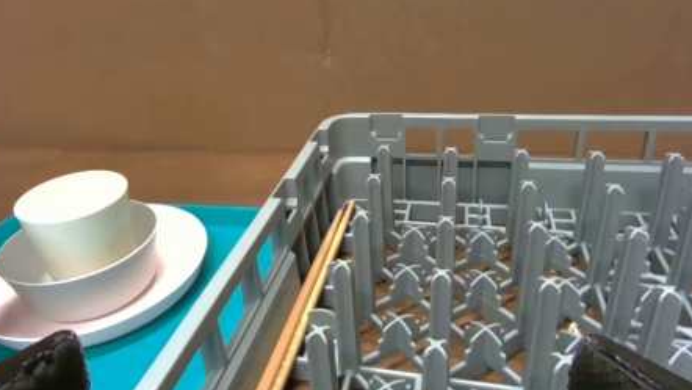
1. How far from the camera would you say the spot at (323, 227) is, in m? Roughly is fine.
0.43 m
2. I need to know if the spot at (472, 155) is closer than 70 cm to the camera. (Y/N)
Y
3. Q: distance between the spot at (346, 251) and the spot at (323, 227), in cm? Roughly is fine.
3 cm
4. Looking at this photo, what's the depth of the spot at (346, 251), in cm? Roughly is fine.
44 cm
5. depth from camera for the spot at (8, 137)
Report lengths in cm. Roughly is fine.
74 cm
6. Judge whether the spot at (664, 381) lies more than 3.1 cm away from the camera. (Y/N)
Y
